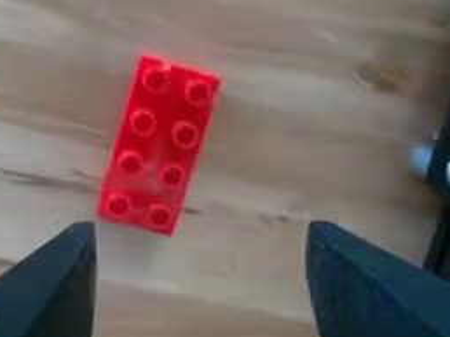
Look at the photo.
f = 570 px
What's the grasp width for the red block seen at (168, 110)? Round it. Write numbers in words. three centimetres
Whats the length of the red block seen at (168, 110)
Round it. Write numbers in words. six centimetres
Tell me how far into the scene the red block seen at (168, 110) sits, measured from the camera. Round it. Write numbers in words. twenty-one centimetres
